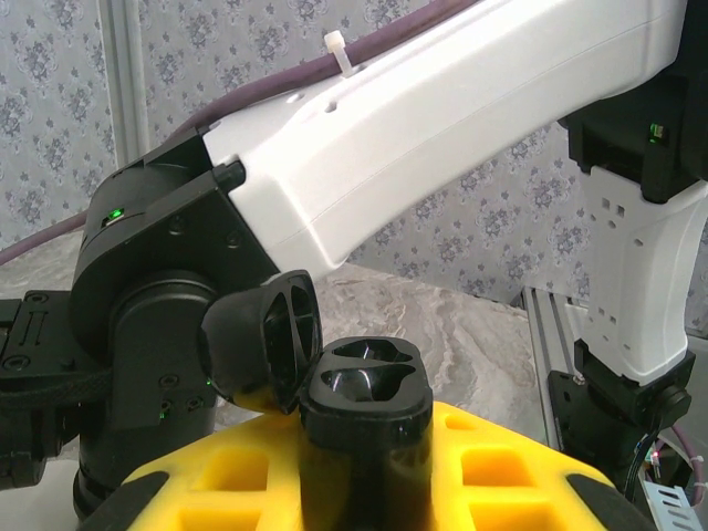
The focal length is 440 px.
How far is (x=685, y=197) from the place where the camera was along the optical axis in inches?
9.11

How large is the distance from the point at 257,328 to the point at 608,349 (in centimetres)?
37.5

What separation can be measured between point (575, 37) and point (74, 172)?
0.76 metres

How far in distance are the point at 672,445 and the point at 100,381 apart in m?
0.56

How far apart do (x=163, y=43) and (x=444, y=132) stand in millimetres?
713

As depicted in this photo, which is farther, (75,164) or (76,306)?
(75,164)

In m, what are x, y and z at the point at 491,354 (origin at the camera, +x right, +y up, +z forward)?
(0.171, -0.114, 0.559)

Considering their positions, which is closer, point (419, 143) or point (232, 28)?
point (419, 143)

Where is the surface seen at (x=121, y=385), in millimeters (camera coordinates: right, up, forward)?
(-78, -39, 141)

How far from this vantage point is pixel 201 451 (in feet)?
0.23

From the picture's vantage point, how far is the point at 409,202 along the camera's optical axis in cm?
16.8

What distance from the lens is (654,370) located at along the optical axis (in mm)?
345

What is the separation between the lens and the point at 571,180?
2.102ft

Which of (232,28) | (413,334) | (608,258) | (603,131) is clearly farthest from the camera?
(232,28)

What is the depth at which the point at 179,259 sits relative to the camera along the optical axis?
13.6 centimetres

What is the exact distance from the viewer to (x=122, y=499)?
5.8cm

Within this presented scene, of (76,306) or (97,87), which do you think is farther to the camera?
(97,87)

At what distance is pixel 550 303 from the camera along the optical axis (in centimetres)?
69.7

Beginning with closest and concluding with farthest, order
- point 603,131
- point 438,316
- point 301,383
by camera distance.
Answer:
point 301,383, point 603,131, point 438,316

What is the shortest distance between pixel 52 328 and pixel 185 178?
0.08 m

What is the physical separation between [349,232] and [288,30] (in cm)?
60.0

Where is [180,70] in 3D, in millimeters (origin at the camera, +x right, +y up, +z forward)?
(-294, 323, 709)

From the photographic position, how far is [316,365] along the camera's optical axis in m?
0.08
